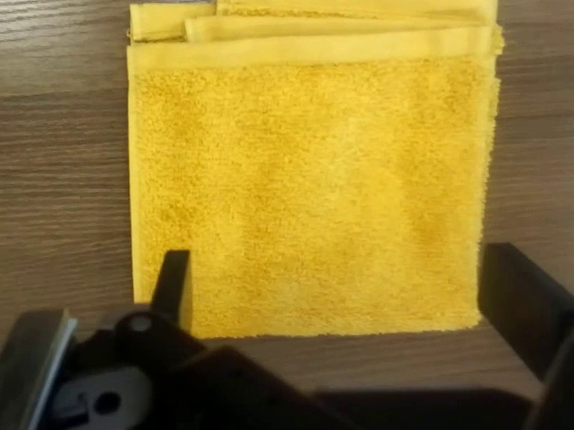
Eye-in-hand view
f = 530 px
What's the depth of the point at (332, 65) in this frame in millimeters? No need to be exact. Just the number.
Answer:
276
What's the spatial distance between the point at (9, 220) and the point at (233, 75) in millimeters? No need to be exact. Just the number.
Answer:
145
Depth estimate for the point at (216, 159), please. (in millimeters) No need to be exact. Just the number.
Answer:
281
Camera-to-point at (233, 75) range in millimeters? No need to be exact. Just the number.
Answer:
274
I want to know how far the point at (332, 65) is from the point at (146, 4). (in millimeters) No need to be exact. Just the number.
Answer:
101
The point at (360, 202): more than 200 mm from the lens or not?
Answer:
yes
